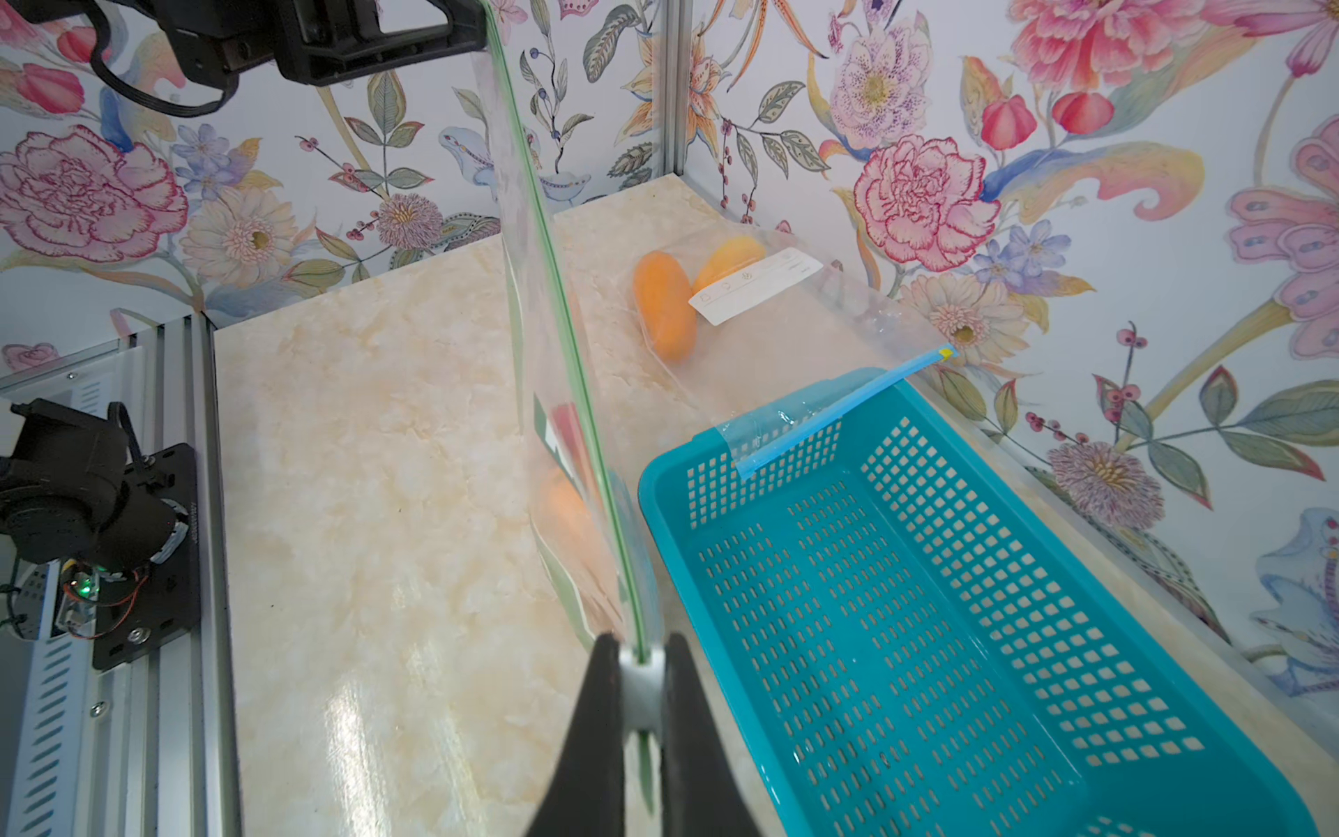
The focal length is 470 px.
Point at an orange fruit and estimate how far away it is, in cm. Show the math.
Location: (741, 251)
Opposite edges: (699, 273), (758, 242)
Size in pixels = sqrt((758 - 699)^2 + (273 - 242)^2) = 67 px
Physical size: about 8.4 cm
Depth = focal length * physical size / size in pixels = 470 * 8.4 / 67 = 58.9 cm
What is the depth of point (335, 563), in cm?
43.0
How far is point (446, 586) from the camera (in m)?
0.419
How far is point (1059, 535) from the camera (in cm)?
45.1
